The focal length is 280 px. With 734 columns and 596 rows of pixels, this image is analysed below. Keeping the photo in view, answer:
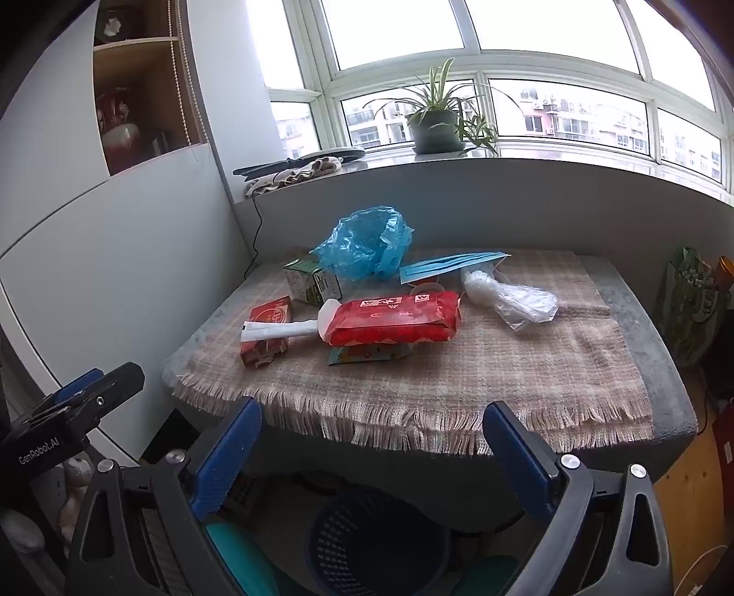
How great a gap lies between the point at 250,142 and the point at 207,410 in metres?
0.746

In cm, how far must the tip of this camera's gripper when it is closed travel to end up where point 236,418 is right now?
6.3

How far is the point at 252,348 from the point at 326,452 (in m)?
0.173

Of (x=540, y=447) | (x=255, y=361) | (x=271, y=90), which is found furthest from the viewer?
(x=271, y=90)

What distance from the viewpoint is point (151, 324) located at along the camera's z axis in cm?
47.5

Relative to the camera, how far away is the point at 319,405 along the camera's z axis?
28.9cm

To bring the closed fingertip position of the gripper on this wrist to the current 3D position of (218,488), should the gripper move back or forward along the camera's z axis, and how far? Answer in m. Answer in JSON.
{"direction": "back", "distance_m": 0.061}

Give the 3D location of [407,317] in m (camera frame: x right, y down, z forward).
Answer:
(0.043, -0.001, 0.316)

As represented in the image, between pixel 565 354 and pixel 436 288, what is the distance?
0.218 metres

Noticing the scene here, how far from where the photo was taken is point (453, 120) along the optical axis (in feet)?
1.890

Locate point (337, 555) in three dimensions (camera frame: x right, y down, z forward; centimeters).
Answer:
(-6.7, 49.7, 43.1)

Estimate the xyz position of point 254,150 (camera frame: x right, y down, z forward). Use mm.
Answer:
(-348, -511, 696)

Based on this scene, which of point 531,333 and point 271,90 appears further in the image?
point 271,90

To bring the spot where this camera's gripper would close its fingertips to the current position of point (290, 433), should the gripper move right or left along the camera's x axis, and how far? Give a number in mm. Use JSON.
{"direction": "left", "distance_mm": 93}

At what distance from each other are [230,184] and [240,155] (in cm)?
10.2

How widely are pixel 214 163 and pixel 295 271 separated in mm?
456

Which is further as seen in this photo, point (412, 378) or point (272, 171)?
point (272, 171)

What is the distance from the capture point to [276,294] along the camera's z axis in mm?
547

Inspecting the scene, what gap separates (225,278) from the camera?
67.8cm

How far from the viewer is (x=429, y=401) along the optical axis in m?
0.264

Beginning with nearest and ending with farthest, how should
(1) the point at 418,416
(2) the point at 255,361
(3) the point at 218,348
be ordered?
(1) the point at 418,416 → (2) the point at 255,361 → (3) the point at 218,348

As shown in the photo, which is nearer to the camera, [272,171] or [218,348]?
[218,348]

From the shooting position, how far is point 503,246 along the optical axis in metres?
0.511

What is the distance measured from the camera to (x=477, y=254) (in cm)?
42.4

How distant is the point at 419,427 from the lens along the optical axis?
0.246 metres

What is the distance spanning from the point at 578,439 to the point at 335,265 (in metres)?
0.398

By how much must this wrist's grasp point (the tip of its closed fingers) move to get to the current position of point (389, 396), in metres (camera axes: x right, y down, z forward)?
(0.019, 0.043, 0.149)
